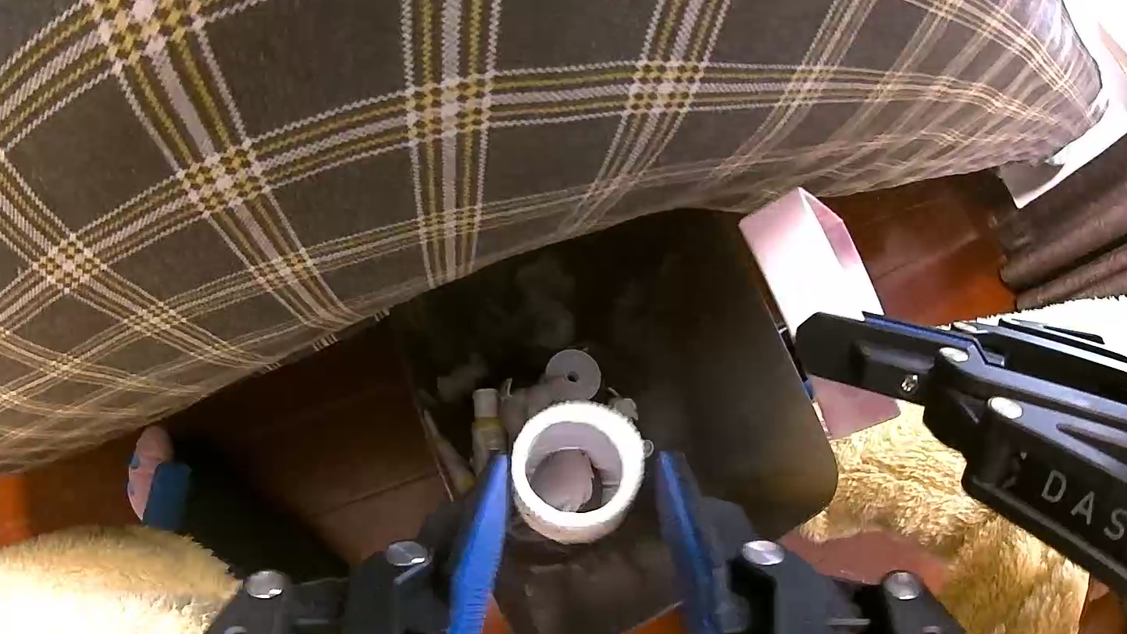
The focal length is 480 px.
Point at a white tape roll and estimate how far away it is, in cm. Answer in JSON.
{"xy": [593, 429], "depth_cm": 11.3}
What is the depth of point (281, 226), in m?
0.075
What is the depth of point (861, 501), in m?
0.308
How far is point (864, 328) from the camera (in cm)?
11.2
